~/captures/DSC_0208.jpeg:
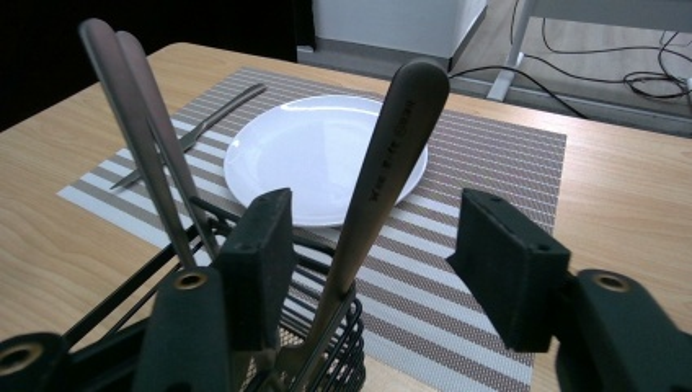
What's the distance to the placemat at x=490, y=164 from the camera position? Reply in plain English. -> The range from the camera to the placemat at x=490, y=164 is 13.9 inches.
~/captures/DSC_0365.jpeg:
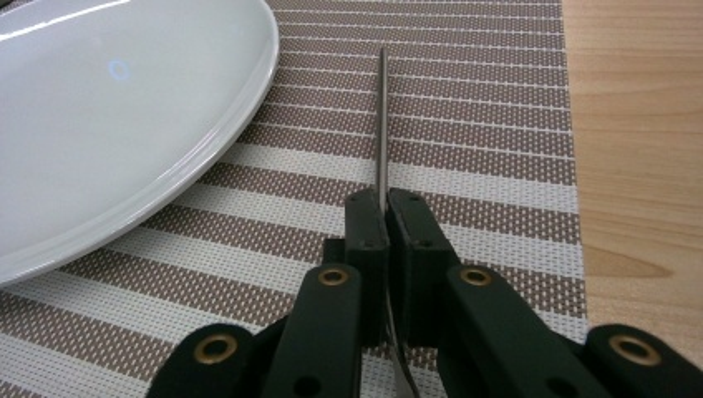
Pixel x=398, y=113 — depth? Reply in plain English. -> The distance from the camera to pixel x=398, y=113 is 5.9 inches.
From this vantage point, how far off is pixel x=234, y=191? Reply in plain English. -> The z-distance from the camera to pixel x=234, y=191 is 5.4 inches.
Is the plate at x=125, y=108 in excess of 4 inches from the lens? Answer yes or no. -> yes
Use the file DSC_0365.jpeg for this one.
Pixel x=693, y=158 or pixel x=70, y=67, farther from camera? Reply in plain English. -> From the camera's viewpoint, the farther of pixel x=693, y=158 and pixel x=70, y=67 is pixel x=70, y=67.
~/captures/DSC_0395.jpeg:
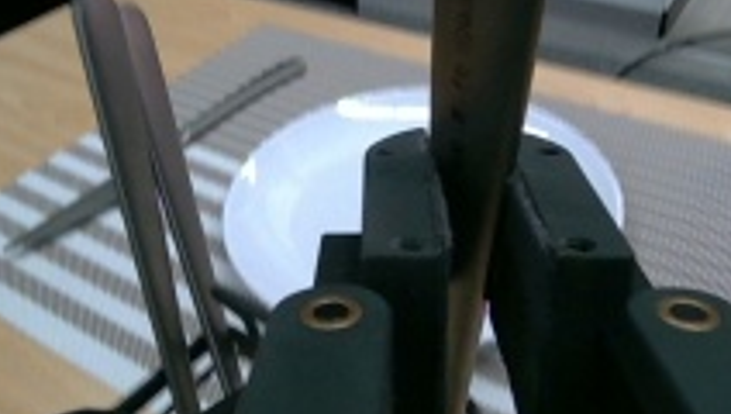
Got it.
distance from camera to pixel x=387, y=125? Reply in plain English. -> Seen from the camera, pixel x=387, y=125 lies at a depth of 17.9 inches.
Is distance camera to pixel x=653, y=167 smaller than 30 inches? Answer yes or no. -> yes
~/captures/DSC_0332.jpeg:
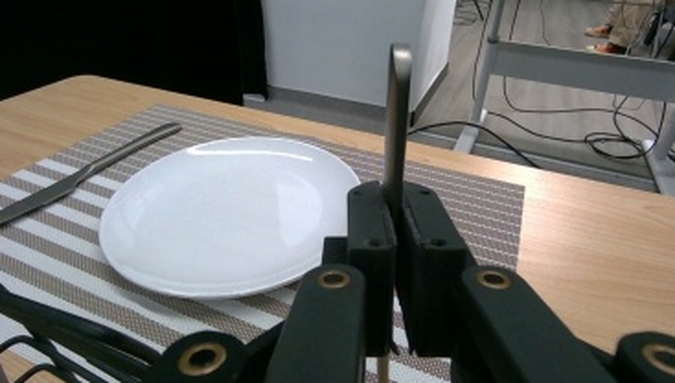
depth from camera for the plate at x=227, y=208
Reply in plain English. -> From the lens, the plate at x=227, y=208 is about 13.3 inches away.
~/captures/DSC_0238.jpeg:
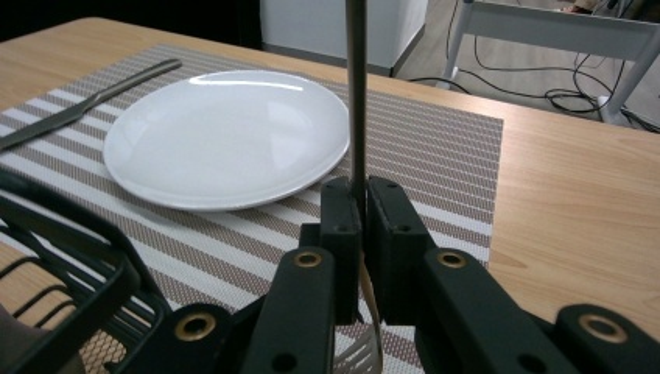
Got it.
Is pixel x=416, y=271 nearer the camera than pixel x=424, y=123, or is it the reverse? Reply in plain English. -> Comparing pixel x=416, y=271 with pixel x=424, y=123, the nearer to the camera is pixel x=416, y=271.
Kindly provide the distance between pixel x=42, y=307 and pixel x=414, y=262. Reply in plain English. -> The actual distance between pixel x=42, y=307 and pixel x=414, y=262 is close to 8.4 inches.
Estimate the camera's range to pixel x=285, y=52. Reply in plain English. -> Relative to the camera, pixel x=285, y=52 sits at a depth of 74.0 inches.
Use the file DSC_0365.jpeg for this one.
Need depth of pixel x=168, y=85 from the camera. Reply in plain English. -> The estimated depth of pixel x=168, y=85 from the camera is 6.9 inches.
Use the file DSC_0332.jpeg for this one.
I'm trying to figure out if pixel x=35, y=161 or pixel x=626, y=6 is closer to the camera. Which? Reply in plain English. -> Looking at pixel x=35, y=161 and pixel x=626, y=6, what sits nearer the lens is pixel x=35, y=161.
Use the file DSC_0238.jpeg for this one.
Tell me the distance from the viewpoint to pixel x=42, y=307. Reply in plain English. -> Pixel x=42, y=307 lies at roughly 7.3 inches from the camera.
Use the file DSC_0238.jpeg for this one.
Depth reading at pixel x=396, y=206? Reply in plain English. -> The distance from the camera to pixel x=396, y=206 comes out to 3.4 inches.
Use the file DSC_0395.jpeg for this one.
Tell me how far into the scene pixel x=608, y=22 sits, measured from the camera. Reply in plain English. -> From where the picture was taken, pixel x=608, y=22 is about 69.9 inches away.
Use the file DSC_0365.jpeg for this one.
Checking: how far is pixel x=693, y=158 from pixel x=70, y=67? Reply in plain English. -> In the real scene, pixel x=693, y=158 and pixel x=70, y=67 are separated by 11.3 inches, point to point.
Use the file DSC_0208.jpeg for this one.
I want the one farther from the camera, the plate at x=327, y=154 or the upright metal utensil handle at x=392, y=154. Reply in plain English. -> Of the plate at x=327, y=154 and the upright metal utensil handle at x=392, y=154, the more remote from the camera is the plate.
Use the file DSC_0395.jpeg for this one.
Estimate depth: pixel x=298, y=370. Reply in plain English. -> The distance from the camera to pixel x=298, y=370 comes out to 2.5 inches.
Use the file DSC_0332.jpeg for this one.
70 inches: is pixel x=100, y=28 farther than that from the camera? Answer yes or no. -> no
